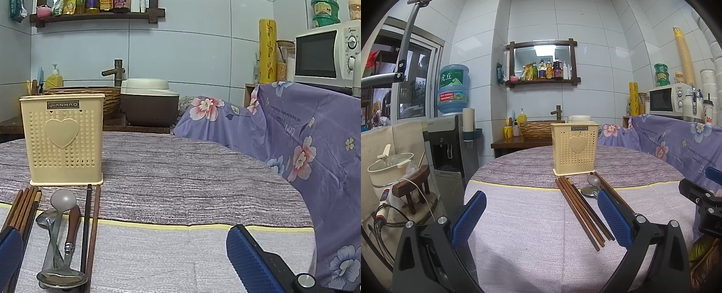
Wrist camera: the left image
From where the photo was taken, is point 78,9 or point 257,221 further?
point 78,9

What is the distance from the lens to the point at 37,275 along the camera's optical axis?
183mm

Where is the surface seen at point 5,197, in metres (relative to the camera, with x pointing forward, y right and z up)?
(0.330, -0.277, -0.083)

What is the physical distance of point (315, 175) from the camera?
722 millimetres

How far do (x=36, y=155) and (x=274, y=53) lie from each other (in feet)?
4.07

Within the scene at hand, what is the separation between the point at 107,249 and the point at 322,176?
0.68 meters

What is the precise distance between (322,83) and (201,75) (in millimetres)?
726

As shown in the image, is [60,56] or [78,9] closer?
[78,9]

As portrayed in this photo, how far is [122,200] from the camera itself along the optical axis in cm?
38.0

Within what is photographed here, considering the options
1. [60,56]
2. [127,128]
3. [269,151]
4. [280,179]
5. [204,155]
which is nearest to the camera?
[280,179]

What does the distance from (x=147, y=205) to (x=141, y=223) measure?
52 millimetres

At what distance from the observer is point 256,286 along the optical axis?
83 mm

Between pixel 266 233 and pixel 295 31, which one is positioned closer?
pixel 266 233

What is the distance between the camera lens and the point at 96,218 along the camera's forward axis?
0.31m

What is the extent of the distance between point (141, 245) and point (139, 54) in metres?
1.26

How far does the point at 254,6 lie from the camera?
4.463 feet

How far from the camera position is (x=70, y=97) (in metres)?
0.37

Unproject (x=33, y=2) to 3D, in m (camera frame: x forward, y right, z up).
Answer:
(1.153, -0.824, 0.890)

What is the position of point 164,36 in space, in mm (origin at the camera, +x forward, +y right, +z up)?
(1342, -68, 624)

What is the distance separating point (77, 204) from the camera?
35.1 cm

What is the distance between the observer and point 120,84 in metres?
1.30

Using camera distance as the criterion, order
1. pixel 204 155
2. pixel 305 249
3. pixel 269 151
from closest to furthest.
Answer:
pixel 305 249 < pixel 204 155 < pixel 269 151

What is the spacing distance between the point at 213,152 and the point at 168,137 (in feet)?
0.61
